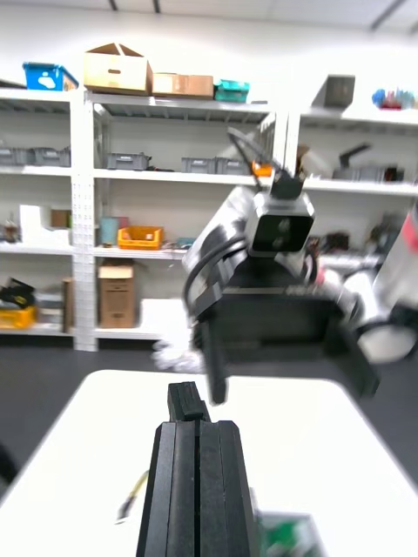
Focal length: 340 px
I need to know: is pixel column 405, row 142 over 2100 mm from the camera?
yep
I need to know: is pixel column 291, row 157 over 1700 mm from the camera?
yep
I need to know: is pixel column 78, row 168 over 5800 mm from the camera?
nope
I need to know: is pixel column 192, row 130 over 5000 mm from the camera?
nope
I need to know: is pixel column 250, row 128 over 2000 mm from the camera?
yep
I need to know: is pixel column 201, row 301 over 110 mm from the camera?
yep
